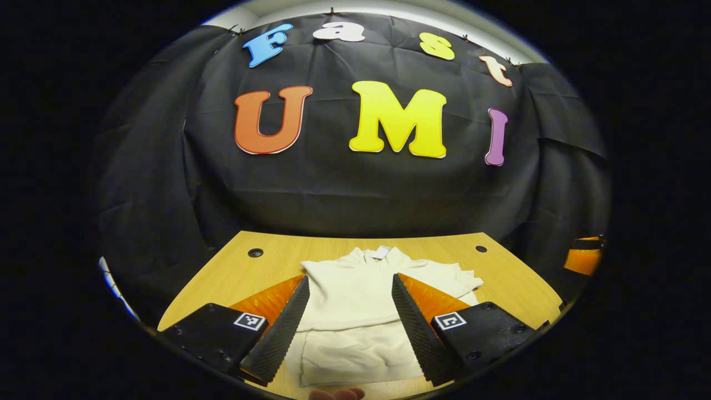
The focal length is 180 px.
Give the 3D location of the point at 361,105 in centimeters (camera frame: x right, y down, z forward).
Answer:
(2.2, -37.0, 50.8)

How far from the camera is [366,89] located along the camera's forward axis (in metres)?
0.485

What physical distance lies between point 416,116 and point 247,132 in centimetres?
61.6

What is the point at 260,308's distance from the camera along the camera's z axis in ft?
0.252

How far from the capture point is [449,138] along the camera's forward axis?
1.796ft

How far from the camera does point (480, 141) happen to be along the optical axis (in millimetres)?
546

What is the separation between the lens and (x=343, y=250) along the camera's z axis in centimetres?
58.4

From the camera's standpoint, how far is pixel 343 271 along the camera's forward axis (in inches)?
17.87

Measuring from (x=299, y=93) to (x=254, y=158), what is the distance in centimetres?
31.4

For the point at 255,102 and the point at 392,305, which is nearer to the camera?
the point at 392,305

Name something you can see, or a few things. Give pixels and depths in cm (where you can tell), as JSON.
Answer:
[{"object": "wooden table", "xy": [233, 272], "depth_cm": 40.1}, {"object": "cream garment", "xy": [355, 300]}]

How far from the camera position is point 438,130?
0.538 m

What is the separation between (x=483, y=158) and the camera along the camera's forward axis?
574 mm

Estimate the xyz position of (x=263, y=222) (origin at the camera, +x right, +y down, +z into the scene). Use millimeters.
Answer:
(-372, 86, 654)

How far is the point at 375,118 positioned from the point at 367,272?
0.549 metres

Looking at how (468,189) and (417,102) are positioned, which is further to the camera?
(468,189)

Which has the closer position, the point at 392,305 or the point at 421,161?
the point at 392,305

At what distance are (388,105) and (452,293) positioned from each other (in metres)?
0.678
